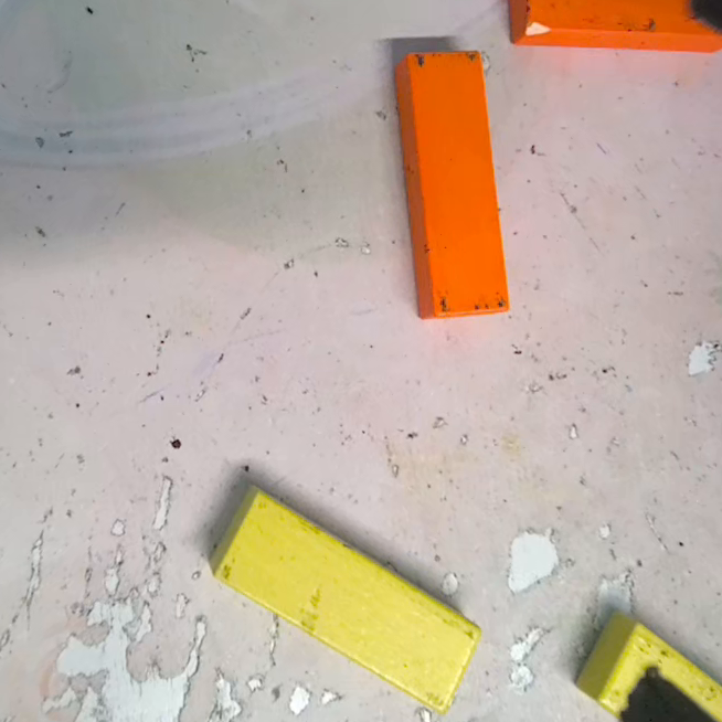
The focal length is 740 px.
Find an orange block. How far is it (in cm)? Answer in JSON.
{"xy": [459, 265], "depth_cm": 25.8}
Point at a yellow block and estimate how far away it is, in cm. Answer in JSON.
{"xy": [283, 564], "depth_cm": 24.1}
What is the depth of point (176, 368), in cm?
25.5
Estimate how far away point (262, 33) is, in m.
0.27
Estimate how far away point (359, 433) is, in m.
0.26
